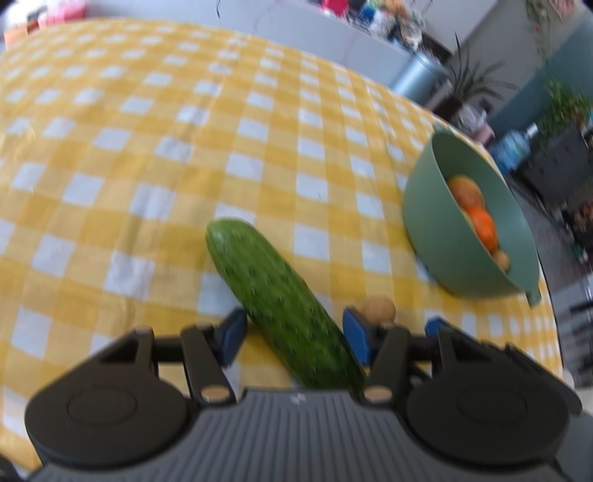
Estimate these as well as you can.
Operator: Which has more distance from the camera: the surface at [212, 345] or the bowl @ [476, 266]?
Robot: The bowl @ [476, 266]
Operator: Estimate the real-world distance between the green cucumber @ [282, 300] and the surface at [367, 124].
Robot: Approx. 30.0cm
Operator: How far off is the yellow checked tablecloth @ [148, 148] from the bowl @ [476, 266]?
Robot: Approx. 28.0cm
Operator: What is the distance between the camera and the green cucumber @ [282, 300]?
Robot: Approx. 14.2cm
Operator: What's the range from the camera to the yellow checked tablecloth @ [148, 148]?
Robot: Approx. 19.4cm
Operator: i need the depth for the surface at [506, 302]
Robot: Approx. 29.6cm
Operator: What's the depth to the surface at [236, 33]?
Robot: Approx. 35.6cm
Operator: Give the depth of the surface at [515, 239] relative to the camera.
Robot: Approx. 26.9cm
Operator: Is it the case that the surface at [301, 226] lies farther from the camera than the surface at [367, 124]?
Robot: No
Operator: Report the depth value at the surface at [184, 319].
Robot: Approx. 15.1cm
